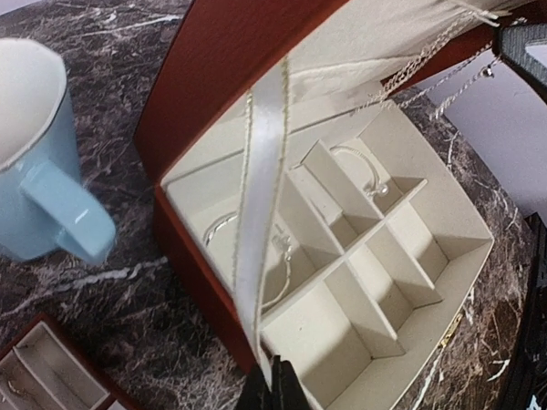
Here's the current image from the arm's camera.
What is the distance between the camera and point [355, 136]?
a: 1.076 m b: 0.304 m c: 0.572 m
b

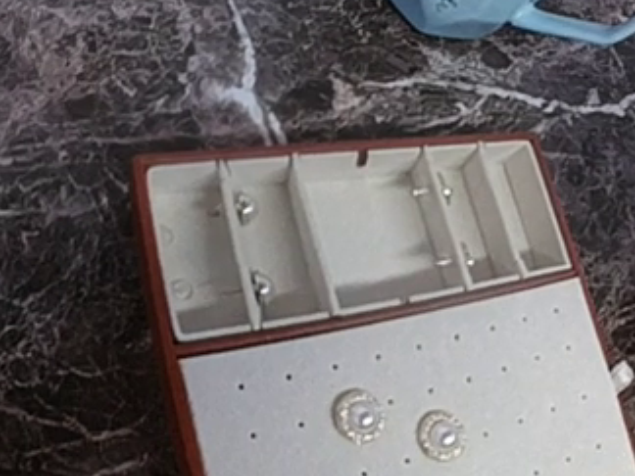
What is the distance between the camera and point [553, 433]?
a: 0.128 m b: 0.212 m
b

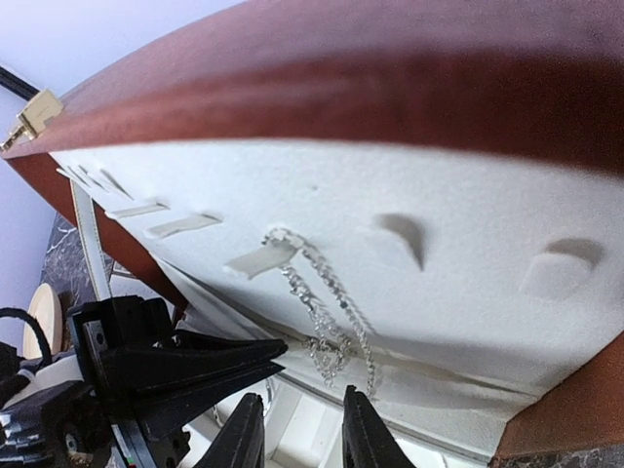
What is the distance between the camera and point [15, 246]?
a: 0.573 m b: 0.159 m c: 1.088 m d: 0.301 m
a

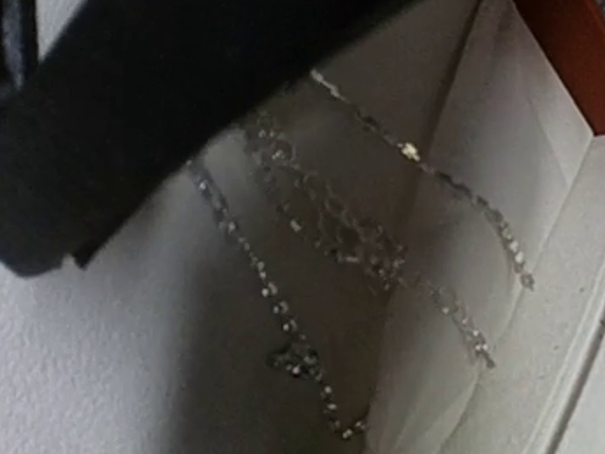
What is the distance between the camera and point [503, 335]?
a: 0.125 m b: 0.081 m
a

